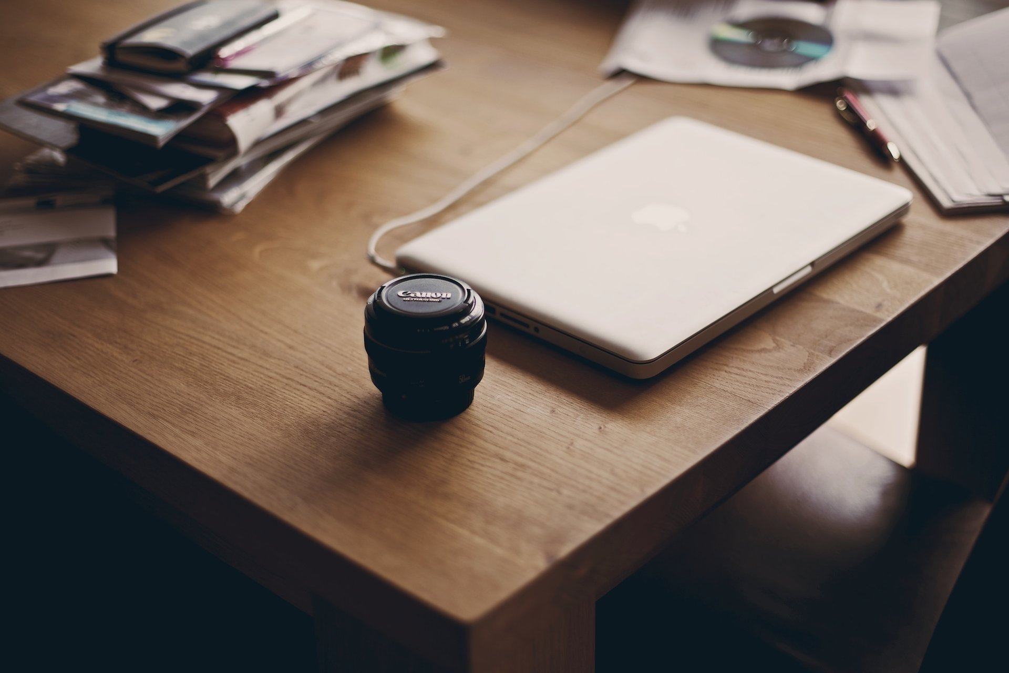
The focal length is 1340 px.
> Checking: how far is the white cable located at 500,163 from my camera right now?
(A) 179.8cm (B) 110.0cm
B
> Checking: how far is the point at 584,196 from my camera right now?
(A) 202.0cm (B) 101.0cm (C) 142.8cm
B
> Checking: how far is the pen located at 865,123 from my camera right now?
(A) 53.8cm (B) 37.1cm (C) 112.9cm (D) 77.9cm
C
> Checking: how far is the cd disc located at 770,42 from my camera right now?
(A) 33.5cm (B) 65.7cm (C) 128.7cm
C
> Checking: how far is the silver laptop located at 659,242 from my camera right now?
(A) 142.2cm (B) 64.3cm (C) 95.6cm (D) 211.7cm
C
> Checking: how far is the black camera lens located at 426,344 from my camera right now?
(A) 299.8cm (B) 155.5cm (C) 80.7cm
C
